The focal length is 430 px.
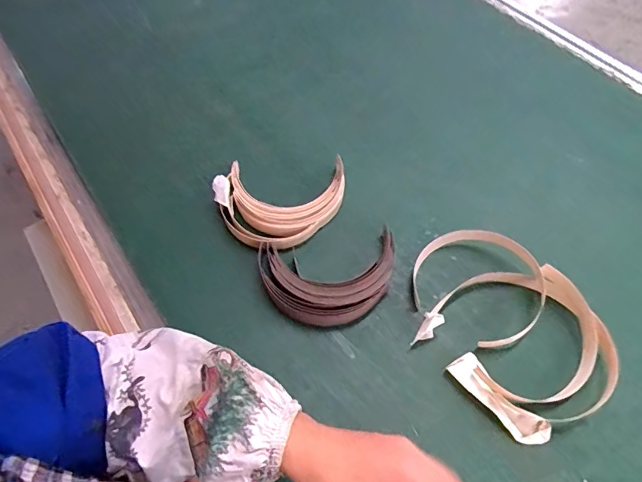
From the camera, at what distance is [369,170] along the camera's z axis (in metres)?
0.656

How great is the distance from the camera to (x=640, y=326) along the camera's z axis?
519 mm

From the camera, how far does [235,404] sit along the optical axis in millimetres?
298

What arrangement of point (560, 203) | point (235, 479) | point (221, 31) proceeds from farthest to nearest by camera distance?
point (221, 31)
point (560, 203)
point (235, 479)

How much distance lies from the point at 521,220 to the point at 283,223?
0.324 m

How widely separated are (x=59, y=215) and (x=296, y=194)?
12.84 inches

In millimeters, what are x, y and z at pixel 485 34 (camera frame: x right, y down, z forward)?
(300, -378, 791)

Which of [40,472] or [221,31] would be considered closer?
[40,472]

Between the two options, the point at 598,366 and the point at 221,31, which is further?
the point at 221,31

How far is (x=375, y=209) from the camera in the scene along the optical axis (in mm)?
616

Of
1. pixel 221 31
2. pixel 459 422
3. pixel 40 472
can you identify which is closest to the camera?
pixel 40 472

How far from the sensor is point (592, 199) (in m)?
0.599

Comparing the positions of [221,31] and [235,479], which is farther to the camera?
[221,31]

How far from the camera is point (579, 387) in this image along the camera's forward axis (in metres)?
0.458

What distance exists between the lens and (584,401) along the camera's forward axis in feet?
1.475

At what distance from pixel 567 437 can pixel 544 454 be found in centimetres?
3.0

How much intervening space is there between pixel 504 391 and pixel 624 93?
1.769 feet

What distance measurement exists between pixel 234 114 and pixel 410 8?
420mm

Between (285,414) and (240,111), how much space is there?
53.1 centimetres

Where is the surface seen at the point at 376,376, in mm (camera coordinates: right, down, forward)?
(61, 150, 479)

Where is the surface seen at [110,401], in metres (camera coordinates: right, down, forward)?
(-0.155, 0.118, 0.316)

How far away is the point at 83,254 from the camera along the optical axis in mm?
546

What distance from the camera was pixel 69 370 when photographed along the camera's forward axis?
0.304m
